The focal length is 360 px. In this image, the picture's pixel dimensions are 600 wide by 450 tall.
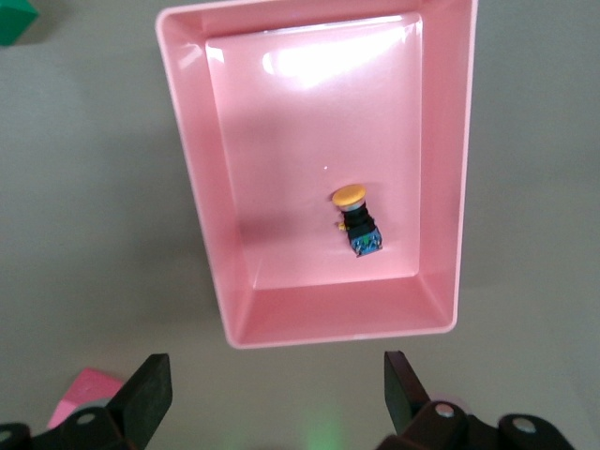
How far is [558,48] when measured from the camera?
0.36 m

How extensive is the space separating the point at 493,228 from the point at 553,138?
11.7 cm

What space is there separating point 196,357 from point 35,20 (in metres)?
0.44

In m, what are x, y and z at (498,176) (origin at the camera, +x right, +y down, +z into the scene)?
(0.226, -0.057, 0.415)

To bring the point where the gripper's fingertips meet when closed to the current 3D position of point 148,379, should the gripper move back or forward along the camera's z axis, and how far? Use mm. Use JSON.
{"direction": "back", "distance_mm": 36}

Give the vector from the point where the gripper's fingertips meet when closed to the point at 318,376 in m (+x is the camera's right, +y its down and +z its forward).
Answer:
(0.035, 0.162, 0.372)

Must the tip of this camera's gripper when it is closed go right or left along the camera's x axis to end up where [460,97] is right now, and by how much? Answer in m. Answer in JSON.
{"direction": "right", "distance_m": 0.144}

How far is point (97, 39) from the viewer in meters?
0.36

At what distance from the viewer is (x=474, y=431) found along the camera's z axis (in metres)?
0.10

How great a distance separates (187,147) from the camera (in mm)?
311

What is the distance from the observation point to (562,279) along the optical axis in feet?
1.53

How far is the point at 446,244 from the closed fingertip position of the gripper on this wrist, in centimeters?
26.2

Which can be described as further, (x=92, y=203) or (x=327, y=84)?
(x=92, y=203)

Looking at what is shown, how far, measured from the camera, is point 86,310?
0.49 metres

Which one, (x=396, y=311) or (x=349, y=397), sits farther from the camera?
(x=349, y=397)

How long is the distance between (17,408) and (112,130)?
0.49 m

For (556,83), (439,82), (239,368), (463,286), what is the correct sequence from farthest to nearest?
(239,368) → (463,286) → (556,83) → (439,82)

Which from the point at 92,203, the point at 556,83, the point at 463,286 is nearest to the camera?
the point at 556,83

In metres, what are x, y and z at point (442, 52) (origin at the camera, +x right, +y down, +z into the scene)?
(0.126, -0.158, 0.325)

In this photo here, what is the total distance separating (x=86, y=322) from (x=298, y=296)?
0.30 metres

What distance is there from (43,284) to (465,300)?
0.56 meters

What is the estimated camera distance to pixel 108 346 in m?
0.52

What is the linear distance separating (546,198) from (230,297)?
0.38 meters

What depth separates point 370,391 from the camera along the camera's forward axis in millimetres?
546

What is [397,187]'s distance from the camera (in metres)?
0.42

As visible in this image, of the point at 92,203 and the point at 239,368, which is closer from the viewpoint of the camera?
the point at 92,203

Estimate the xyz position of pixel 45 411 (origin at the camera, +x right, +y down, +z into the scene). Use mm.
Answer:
(-405, 291, 568)
